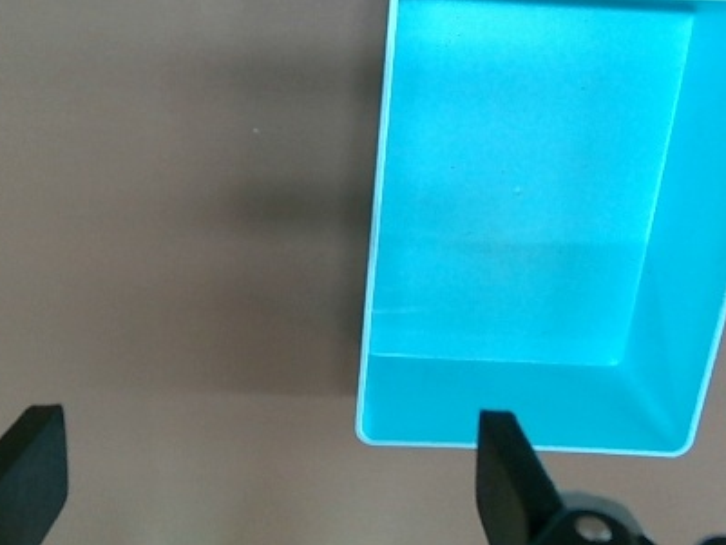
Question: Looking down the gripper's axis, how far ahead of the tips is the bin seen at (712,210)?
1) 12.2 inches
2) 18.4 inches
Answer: 1

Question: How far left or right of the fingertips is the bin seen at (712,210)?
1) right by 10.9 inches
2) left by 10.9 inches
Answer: 1

